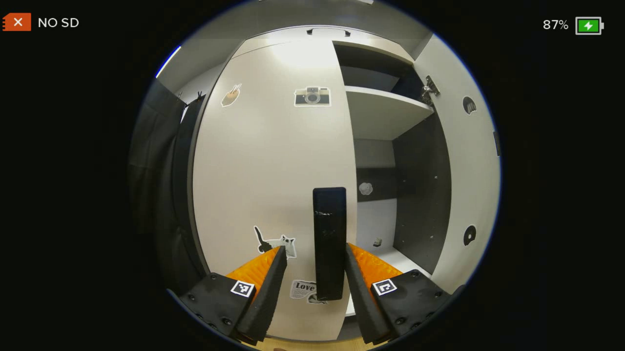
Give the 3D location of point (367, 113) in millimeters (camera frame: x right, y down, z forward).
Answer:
(125, -163, 306)

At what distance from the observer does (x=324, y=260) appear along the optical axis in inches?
4.80

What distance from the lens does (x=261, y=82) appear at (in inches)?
8.12

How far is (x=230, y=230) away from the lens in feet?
0.58

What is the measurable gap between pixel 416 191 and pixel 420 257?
221mm

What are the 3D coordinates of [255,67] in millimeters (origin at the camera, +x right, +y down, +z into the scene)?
(-112, -251, 217)

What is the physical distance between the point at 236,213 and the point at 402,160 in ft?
1.55

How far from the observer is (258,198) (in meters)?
0.18

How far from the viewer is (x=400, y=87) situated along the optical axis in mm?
339

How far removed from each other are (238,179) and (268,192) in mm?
48

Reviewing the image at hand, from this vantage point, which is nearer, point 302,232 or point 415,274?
point 415,274

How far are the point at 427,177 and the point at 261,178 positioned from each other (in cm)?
37.3

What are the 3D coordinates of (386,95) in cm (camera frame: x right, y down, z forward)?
(14.0, -17.3, 22.5)

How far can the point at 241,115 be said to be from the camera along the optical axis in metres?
0.20

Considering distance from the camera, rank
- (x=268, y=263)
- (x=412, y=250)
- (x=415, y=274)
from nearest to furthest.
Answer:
(x=415, y=274) < (x=268, y=263) < (x=412, y=250)

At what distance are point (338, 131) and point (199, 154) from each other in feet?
0.69

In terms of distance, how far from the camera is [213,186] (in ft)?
0.61

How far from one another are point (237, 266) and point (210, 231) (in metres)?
0.07

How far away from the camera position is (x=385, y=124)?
0.35 m

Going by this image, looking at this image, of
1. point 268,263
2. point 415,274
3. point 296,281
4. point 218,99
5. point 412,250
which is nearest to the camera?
point 415,274

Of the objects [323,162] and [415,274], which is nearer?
[415,274]

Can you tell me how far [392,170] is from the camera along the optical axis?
1.642 feet
